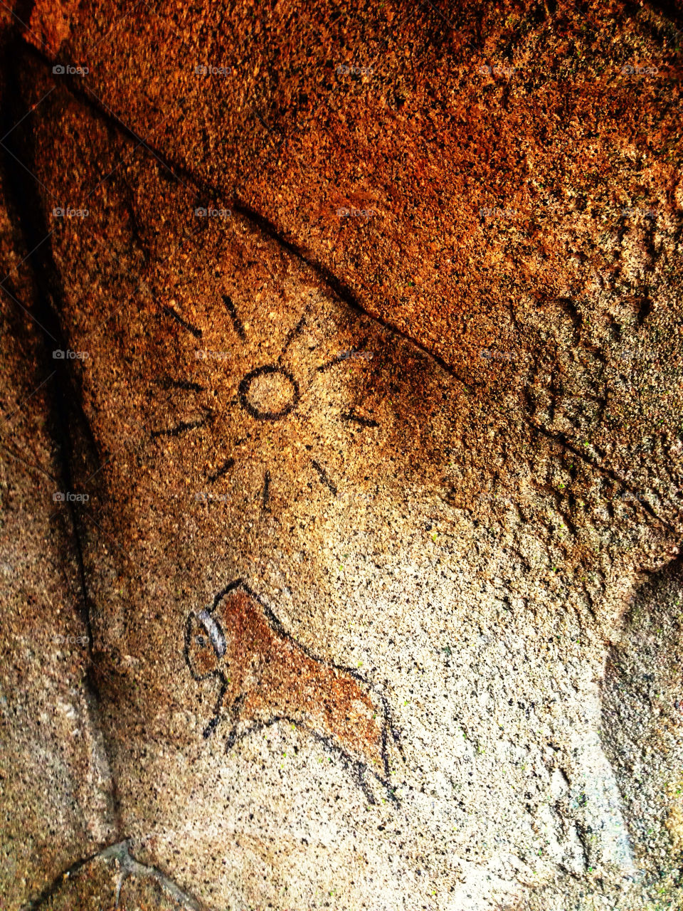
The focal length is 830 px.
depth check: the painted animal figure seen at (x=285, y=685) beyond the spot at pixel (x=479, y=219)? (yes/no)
yes
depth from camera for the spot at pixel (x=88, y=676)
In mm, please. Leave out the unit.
1031
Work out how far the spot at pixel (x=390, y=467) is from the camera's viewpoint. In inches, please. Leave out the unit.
35.4
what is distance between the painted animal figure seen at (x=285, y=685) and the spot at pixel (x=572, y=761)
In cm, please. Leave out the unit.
33.3
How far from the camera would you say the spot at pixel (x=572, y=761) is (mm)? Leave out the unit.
904
